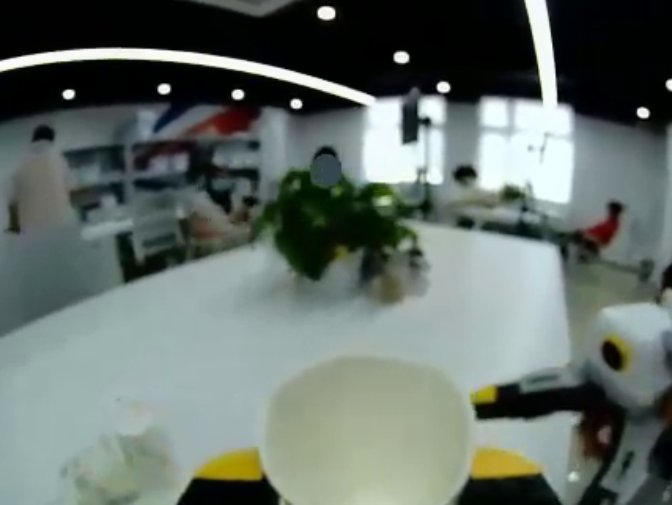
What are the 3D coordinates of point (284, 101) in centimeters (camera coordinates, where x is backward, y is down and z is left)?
(-655.2, -322.7, 111.6)

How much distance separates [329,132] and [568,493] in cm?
679.5

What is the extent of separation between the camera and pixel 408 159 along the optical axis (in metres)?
5.715

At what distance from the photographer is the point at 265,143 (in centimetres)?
641.0

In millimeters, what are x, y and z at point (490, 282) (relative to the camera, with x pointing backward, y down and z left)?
(-946, 80, -470)

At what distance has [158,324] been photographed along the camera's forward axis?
0.672 m

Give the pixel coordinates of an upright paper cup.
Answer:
(369, 447)

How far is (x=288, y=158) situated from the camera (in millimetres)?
7028

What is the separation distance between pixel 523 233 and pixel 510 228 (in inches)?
10.92

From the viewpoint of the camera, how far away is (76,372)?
1.530 ft

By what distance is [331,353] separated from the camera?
56.3 centimetres

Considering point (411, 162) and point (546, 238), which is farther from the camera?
point (411, 162)

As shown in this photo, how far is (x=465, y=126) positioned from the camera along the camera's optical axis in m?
5.157

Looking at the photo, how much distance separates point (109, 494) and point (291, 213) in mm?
619

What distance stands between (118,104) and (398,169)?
4884 millimetres

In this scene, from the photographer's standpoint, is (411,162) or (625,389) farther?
(411,162)

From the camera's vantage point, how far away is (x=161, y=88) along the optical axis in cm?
451.4

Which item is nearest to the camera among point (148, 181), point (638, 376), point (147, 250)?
point (638, 376)
